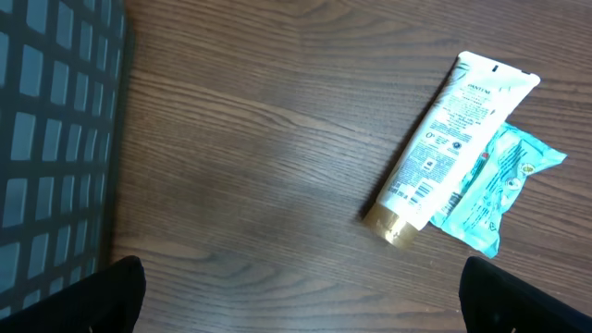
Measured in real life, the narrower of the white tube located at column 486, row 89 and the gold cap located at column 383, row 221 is the gold cap.
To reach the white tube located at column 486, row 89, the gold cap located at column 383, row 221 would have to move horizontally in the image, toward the right.
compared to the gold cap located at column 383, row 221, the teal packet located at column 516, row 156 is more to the right in this shot.
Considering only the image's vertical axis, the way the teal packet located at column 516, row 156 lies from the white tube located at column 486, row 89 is down.
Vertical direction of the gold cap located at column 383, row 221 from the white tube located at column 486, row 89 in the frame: down
